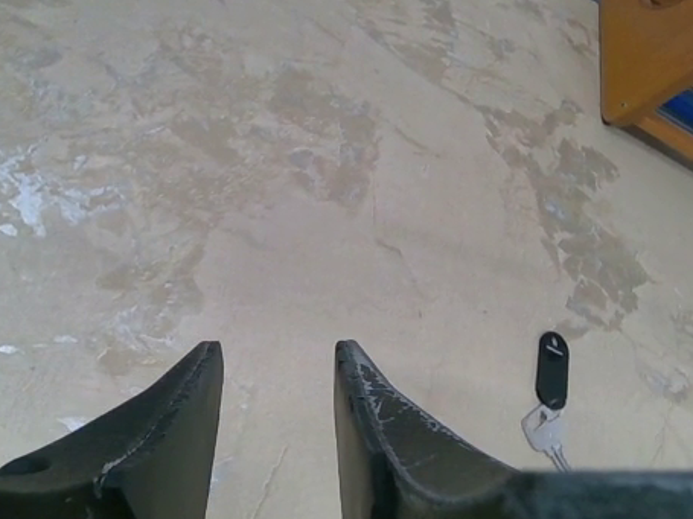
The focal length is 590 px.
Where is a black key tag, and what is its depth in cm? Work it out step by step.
Location: (555, 355)
Opposite edges: (550, 408), (554, 332)
Size in pixels = √((554 − 550)² + (408 − 332)²) = 76 px
Physical size ≈ 4.7 cm
Depth = focal length × physical size ÷ size in pixels = 590 × 4.7 ÷ 76 = 36.5 cm
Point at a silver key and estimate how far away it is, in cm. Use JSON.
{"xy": [541, 425], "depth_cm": 33.8}
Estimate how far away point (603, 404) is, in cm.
36.4
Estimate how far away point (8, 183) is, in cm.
26.4
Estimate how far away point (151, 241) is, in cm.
28.2
